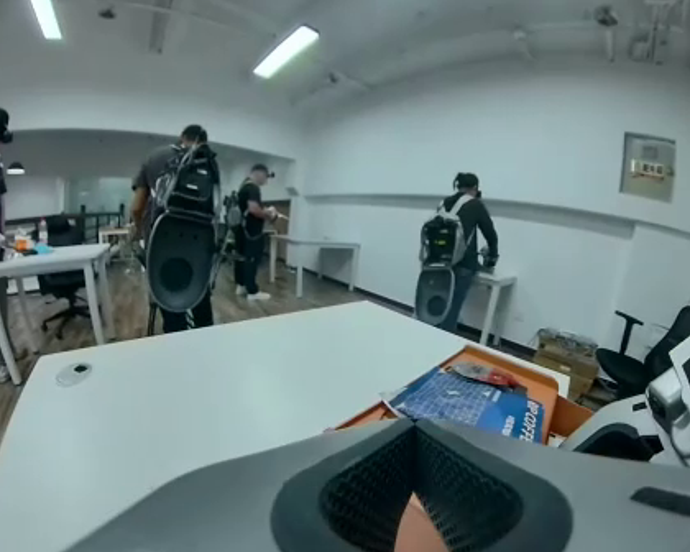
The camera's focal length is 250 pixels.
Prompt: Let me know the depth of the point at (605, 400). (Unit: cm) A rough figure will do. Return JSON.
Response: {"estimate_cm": 111}

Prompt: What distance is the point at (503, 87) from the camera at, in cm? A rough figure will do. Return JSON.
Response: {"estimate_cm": 189}

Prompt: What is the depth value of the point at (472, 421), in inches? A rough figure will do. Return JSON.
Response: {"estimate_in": 6}

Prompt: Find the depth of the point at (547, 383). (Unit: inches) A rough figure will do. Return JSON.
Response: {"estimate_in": 8}

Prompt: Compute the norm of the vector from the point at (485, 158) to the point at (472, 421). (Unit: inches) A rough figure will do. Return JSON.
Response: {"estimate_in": 106}

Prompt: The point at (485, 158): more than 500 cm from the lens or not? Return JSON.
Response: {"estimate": false}

